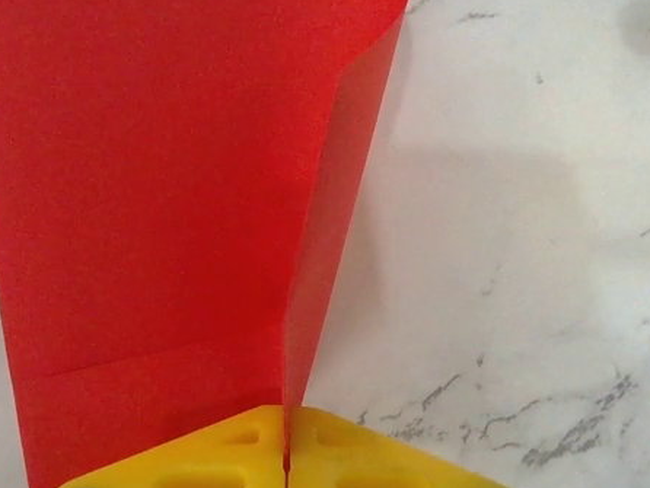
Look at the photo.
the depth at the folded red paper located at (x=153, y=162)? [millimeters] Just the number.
110
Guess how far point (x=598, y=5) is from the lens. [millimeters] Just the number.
162
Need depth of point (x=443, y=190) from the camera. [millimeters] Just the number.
126
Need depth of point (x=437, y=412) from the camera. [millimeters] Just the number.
105
